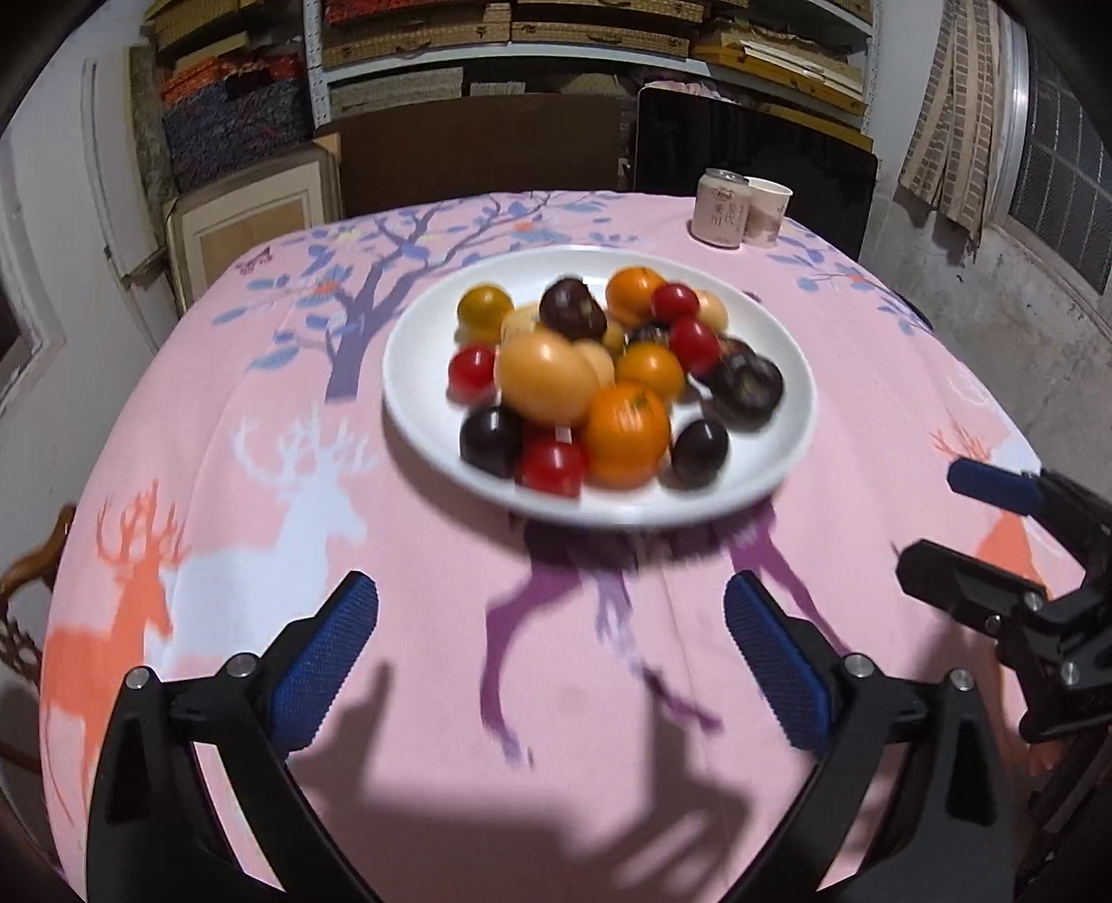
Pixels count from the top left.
| the yellow-orange round fruit at [627, 434] grasp width | 39 millimeters |
| the red tomato at [673, 302] z-depth | 239 millimeters |
